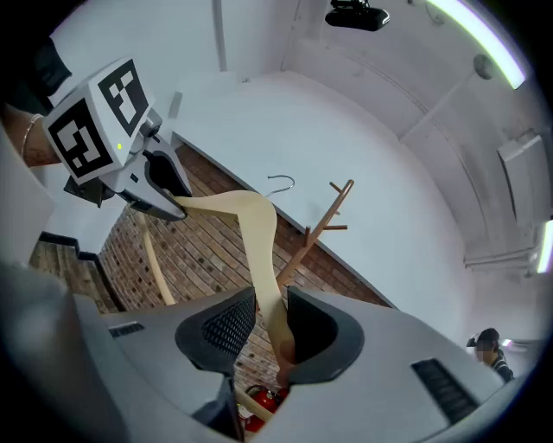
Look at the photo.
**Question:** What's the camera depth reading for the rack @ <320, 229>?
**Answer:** Roughly 50.2 cm

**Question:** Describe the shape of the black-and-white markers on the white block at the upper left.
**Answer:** The markers are square.

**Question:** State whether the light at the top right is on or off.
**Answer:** Switched on

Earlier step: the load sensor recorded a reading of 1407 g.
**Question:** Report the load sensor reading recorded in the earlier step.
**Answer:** The load sensor reading was 1407 g.

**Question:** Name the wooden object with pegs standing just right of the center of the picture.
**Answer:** It is a wooden coat rack.

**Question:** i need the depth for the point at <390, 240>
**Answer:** Roughly 73.9 cm

